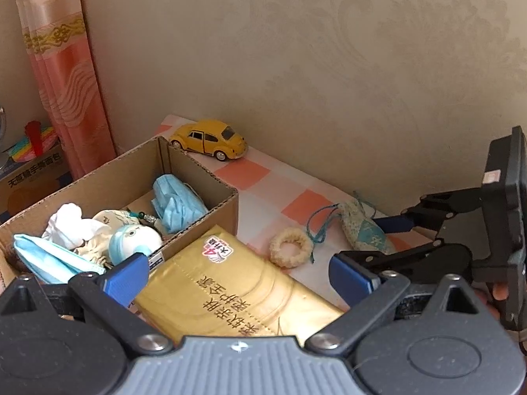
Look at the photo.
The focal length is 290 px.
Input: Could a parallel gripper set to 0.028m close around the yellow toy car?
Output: Nope
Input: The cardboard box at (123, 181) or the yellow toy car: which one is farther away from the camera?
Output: yellow toy car
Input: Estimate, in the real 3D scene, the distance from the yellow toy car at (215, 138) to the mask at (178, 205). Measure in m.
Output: 0.154
